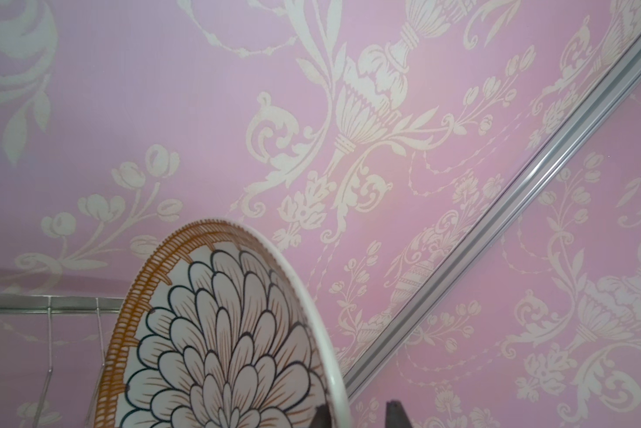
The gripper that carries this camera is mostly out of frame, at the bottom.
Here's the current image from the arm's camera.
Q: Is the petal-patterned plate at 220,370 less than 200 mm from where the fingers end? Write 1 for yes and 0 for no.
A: 1
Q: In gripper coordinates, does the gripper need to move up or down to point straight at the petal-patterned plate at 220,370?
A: down
